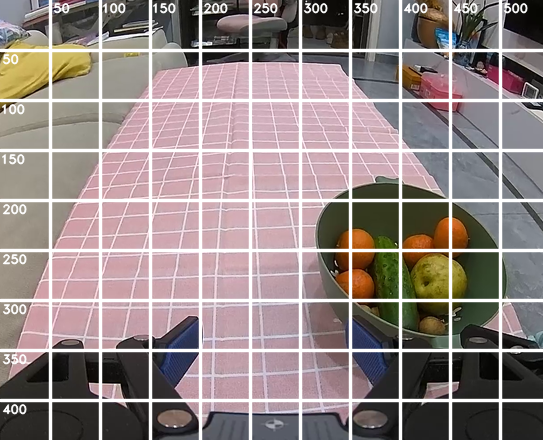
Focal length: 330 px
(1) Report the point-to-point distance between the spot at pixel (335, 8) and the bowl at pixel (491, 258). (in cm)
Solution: Approximately 369.8 centimetres
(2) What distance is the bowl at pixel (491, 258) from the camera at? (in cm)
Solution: Approximately 28.2 centimetres
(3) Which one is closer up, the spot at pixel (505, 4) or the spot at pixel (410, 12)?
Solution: The spot at pixel (505, 4)
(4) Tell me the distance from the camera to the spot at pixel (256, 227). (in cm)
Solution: Approximately 41.0 centimetres
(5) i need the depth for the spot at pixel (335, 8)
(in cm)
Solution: Approximately 307.4 centimetres
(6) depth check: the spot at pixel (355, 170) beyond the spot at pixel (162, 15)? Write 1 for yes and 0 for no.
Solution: 0
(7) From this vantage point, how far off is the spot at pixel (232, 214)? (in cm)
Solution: Approximately 42.7 centimetres
